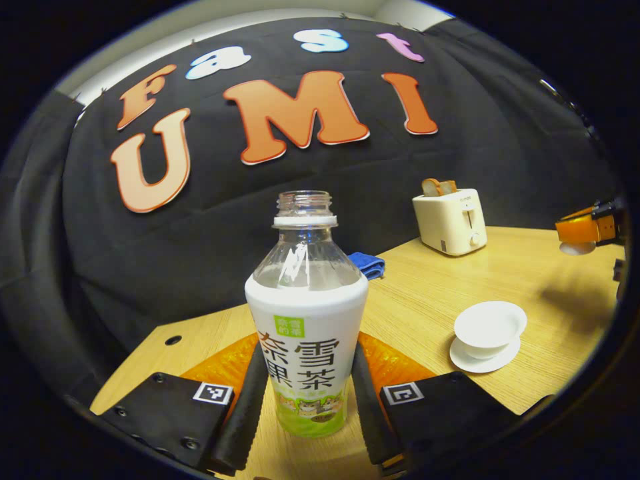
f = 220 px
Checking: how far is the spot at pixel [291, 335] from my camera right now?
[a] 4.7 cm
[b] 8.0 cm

[b] 8.0 cm

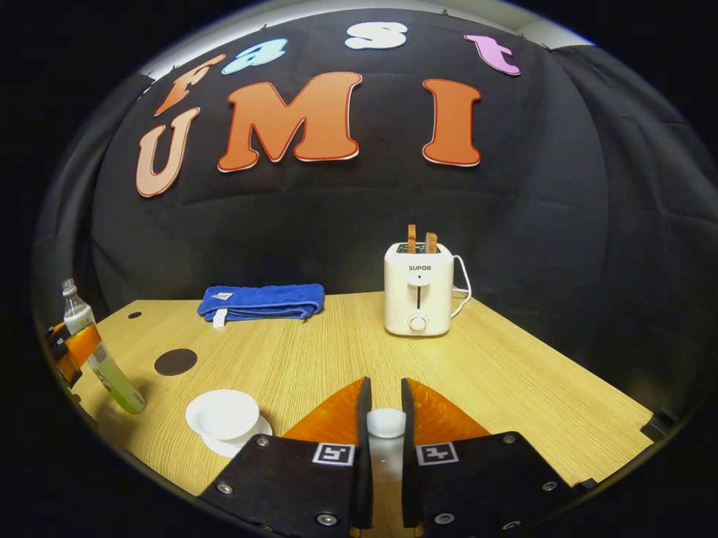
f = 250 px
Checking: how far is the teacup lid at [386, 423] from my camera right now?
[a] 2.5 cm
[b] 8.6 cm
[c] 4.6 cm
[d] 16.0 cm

[b] 8.6 cm

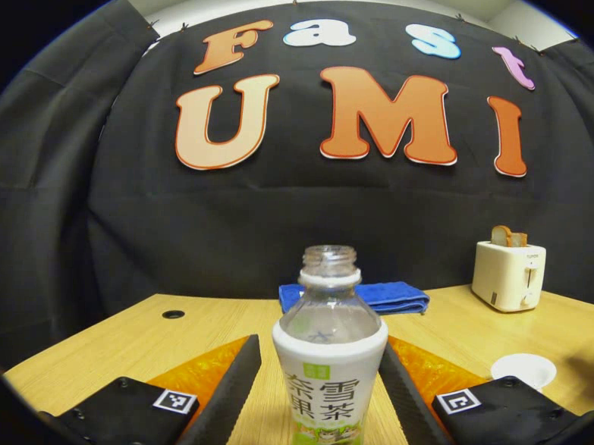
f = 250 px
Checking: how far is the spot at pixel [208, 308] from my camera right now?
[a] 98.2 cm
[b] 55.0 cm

[b] 55.0 cm

